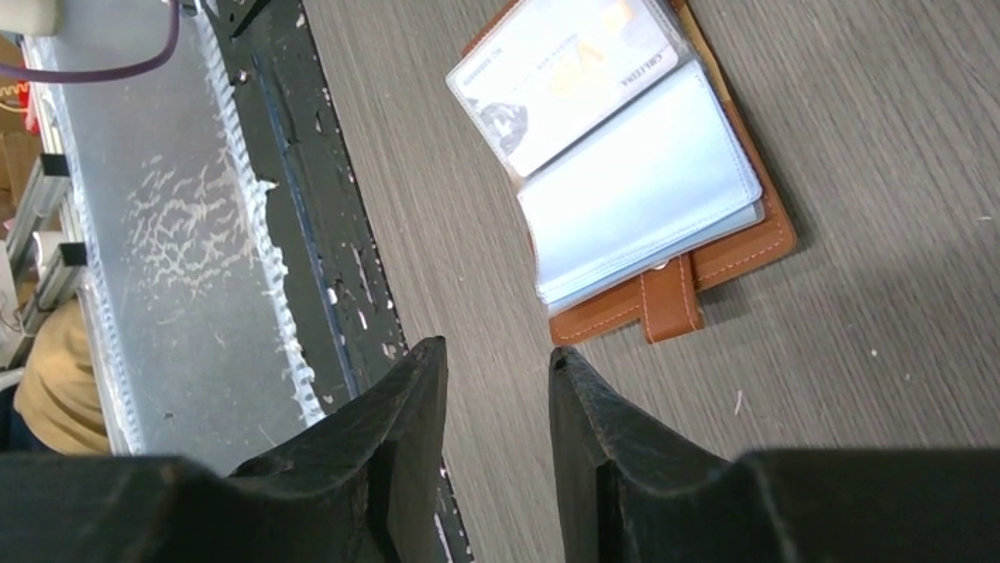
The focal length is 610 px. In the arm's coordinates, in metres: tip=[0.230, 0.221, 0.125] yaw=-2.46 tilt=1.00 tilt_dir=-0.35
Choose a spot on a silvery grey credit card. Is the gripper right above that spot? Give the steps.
Silvery grey credit card: at (583, 44)
Spot straight below the gripper: (656, 319)
Error right in the image: about -0.031 m
Error up in the image: about 0.104 m
Image right, in the arm's axes = (cos(yaw), sin(yaw)) = (cos(-2.46), sin(-2.46)) = (-0.777, -0.630)
Image up, in the arm's axes = (-sin(yaw), cos(yaw)) = (0.630, -0.777)
Move = error right * image right + error up * image up = -0.031 * (-0.777, -0.630) + 0.104 * (0.630, -0.777) = (0.090, -0.061) m
New position = tip + move = (0.230, 0.221) + (0.090, -0.061) = (0.320, 0.160) m
Distance to move = sqrt(0.090^2 + (-0.061)^2) = 0.109 m
Lined up (within 0.02 m)? 0.109 >= 0.02, so no
